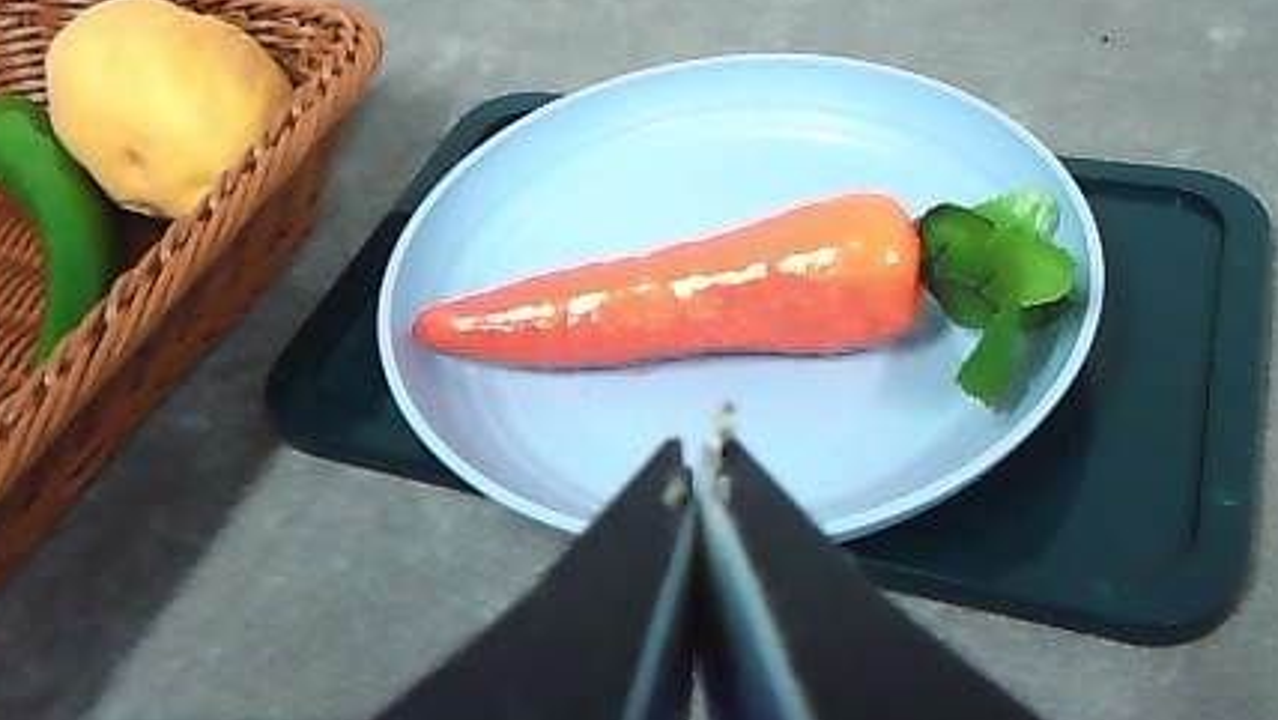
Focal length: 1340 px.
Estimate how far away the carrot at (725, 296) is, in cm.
35.8
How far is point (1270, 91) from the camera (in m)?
0.444
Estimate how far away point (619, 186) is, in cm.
42.2
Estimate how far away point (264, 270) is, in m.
0.415
